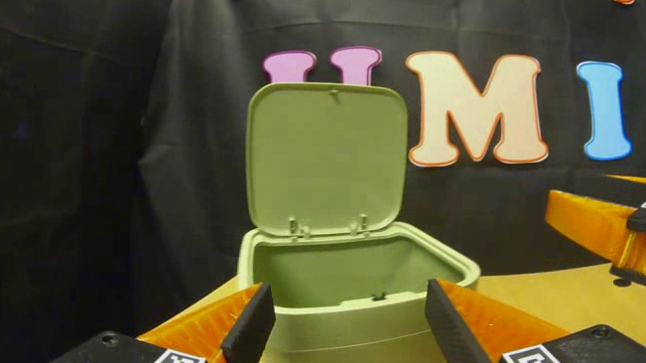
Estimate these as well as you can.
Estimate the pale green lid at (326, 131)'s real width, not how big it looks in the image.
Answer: 19.2 cm.
